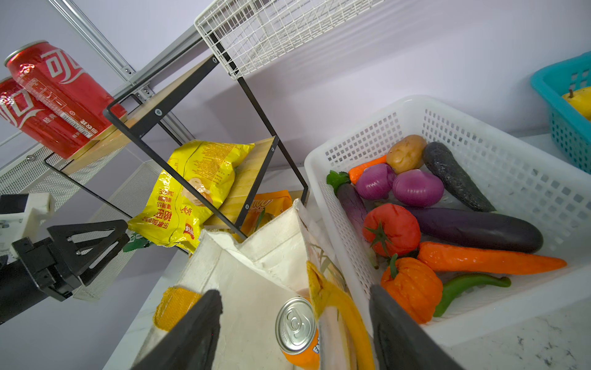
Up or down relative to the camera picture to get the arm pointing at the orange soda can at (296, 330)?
Down.
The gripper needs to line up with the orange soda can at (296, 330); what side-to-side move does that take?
Right: 0.007 metres.
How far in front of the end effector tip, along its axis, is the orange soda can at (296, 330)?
0.077 metres.
